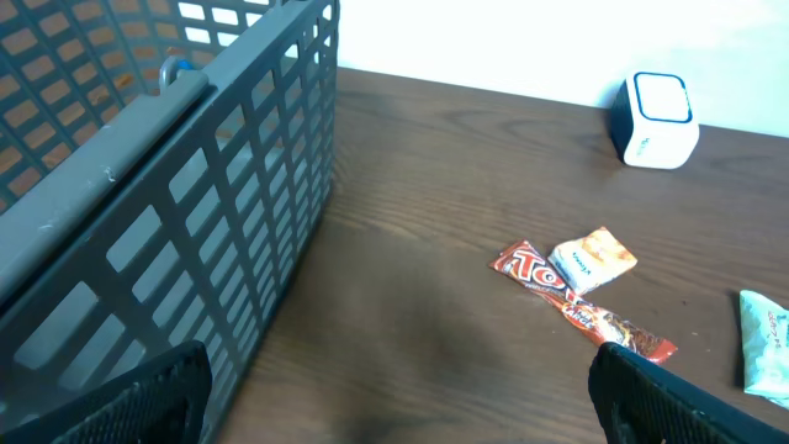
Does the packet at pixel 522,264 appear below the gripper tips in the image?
No.

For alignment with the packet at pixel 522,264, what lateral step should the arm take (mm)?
Around 128 mm right.

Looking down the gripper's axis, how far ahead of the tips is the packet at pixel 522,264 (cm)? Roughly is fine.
I'd say 28 cm.

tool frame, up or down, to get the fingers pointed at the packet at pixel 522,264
Move the gripper down.

